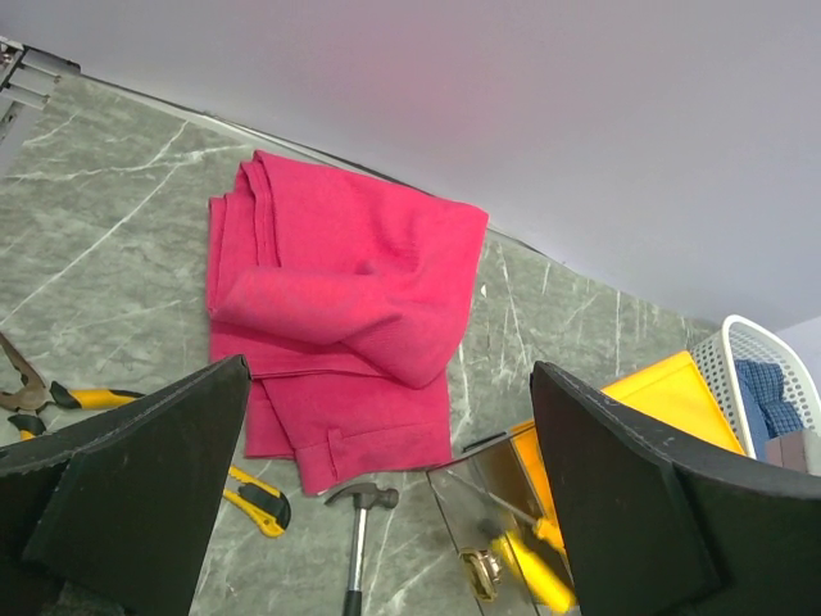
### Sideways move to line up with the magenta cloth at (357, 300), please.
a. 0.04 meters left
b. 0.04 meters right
a

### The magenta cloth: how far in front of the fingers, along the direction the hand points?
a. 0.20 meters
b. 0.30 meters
a

